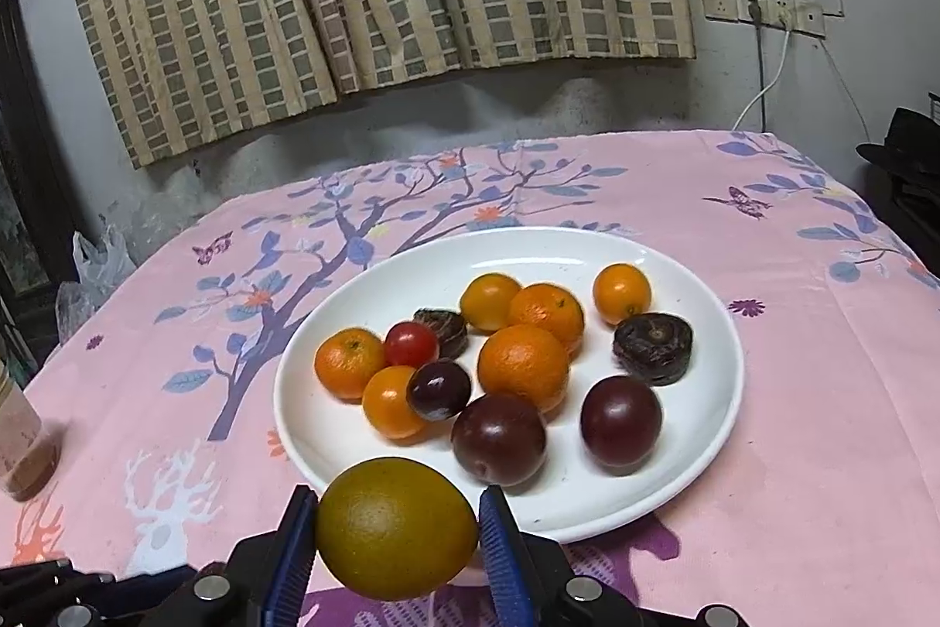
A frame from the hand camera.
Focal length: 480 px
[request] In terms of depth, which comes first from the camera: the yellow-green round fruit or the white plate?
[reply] The yellow-green round fruit is nearer the lens.
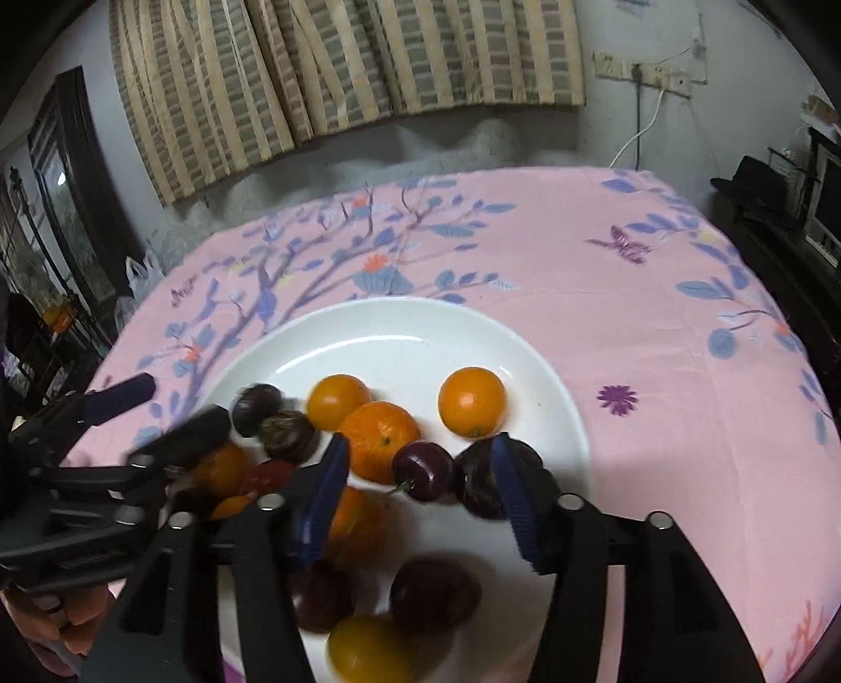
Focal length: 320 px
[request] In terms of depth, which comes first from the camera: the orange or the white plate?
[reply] The orange is nearer the lens.
